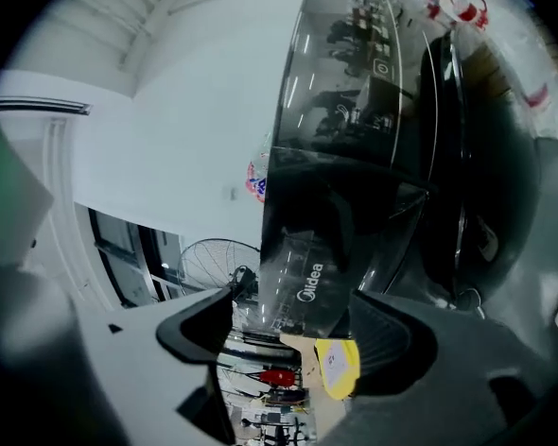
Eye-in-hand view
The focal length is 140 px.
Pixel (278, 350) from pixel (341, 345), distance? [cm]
Estimated: 231.8 centimetres.
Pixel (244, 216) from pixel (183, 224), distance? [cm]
Estimated: 52.5 centimetres.
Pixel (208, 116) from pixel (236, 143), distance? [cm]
Estimated: 29.8 centimetres.
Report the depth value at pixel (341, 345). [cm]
It's roughly 40.3 centimetres from the lens.
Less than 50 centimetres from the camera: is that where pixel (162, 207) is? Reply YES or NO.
NO
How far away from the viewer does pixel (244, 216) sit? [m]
That's 0.983 metres.
